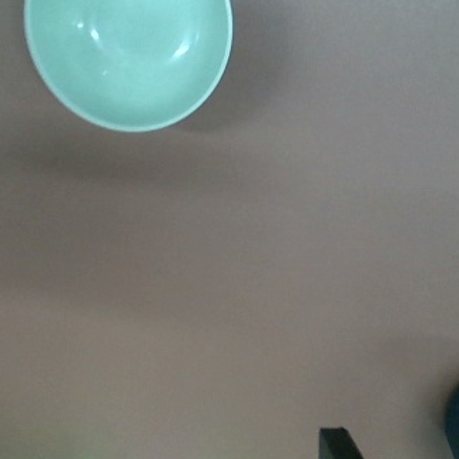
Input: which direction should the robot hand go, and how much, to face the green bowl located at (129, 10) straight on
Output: The offset is 3.4 centimetres left and 19.2 centimetres up.
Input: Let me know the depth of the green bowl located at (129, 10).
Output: Around 39.3 centimetres.
